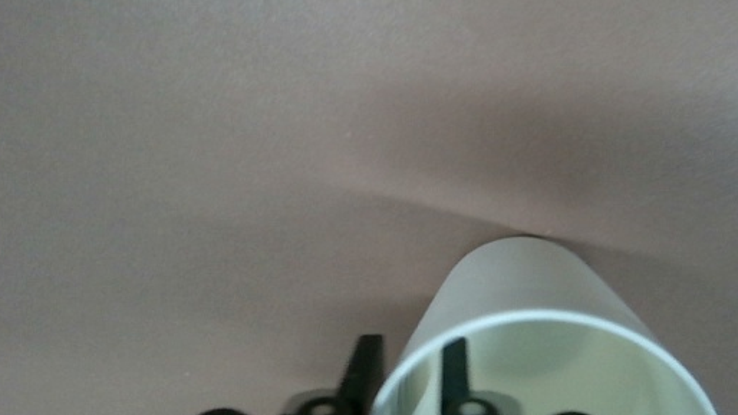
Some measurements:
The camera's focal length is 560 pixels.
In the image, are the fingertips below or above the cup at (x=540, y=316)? below
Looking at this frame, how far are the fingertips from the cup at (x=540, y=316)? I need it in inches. 2.8
